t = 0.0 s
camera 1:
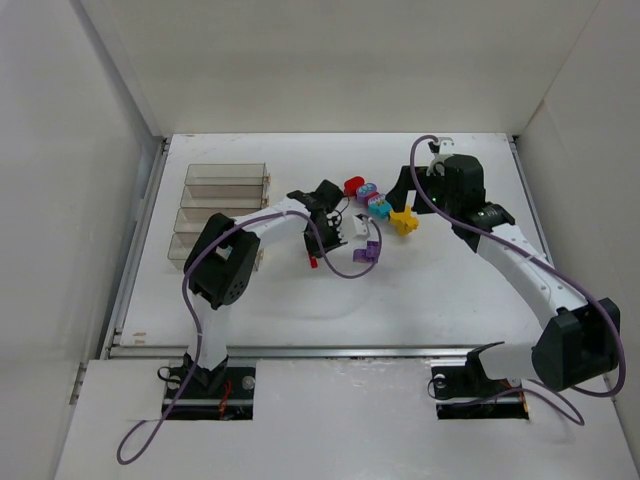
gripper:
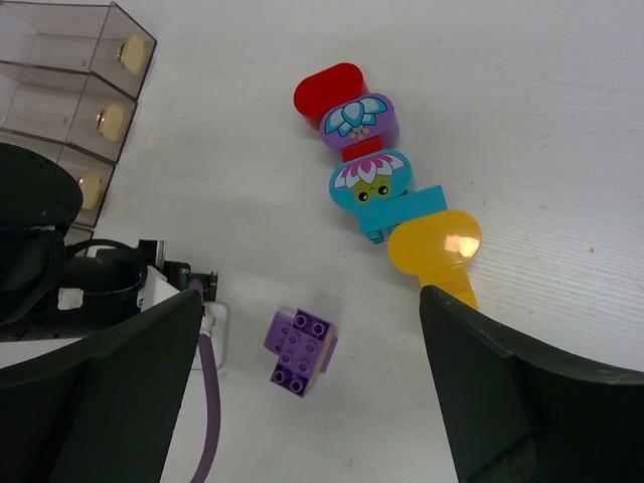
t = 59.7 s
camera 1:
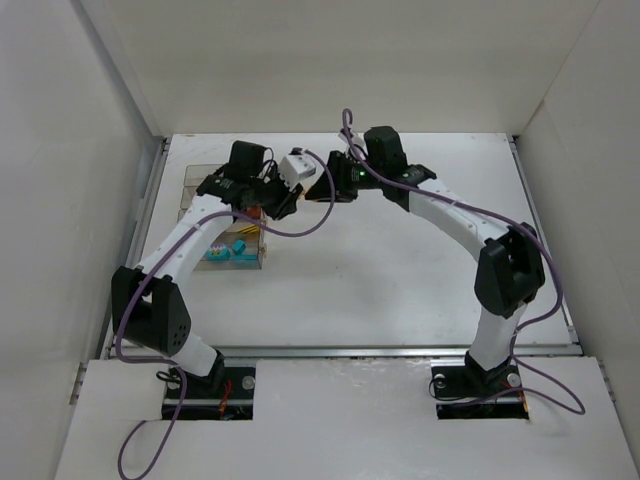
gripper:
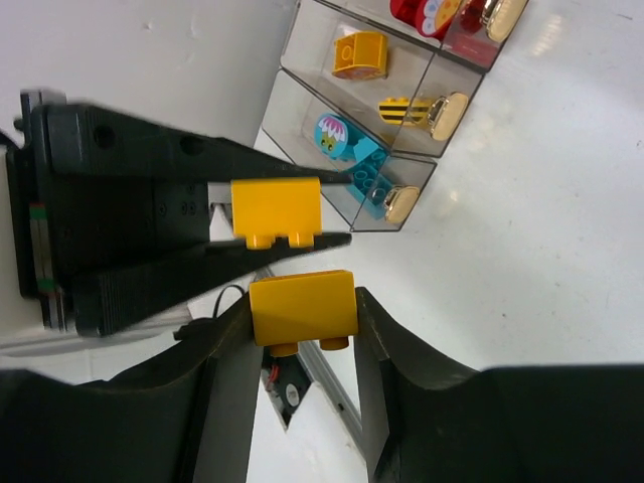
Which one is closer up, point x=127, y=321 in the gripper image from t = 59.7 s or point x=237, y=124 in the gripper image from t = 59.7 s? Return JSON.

{"result": "point x=127, y=321 in the gripper image from t = 59.7 s"}

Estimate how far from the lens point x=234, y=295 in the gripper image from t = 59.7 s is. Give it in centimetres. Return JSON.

{"result_cm": 69.1}

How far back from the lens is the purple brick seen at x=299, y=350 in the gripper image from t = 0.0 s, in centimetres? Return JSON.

{"result_cm": 31.5}

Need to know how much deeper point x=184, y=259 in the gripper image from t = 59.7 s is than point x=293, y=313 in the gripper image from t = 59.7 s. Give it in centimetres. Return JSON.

{"result_cm": 3.8}

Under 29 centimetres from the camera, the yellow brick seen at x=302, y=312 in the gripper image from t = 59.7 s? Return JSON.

{"result": true}

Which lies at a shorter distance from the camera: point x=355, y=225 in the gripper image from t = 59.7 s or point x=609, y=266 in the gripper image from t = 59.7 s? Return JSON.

{"result": "point x=609, y=266 in the gripper image from t = 59.7 s"}

